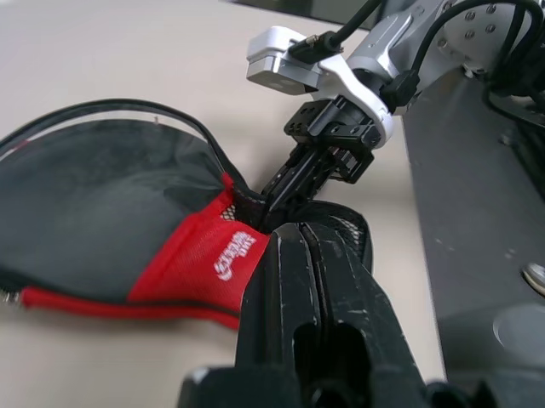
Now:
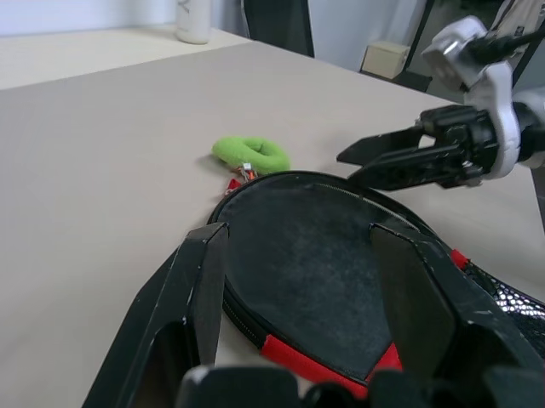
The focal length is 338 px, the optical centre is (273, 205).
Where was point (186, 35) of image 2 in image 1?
out of view
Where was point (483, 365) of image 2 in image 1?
on the gripper
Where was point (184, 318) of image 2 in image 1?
on the gripper
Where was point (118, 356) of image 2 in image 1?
on the gripper
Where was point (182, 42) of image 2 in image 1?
out of view
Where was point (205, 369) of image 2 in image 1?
on the gripper
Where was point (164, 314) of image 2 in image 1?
on the gripper
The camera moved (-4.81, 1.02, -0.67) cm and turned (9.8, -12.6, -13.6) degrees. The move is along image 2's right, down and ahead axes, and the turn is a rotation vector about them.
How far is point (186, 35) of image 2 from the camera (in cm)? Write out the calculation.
Same point in image 1: out of view, so can't triangulate
Depth by eye ~ 75.0 cm
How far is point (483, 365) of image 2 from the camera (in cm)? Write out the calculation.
Same point in image 1: it moves with the camera, so can't triangulate
Depth by eye ~ 6.1 cm
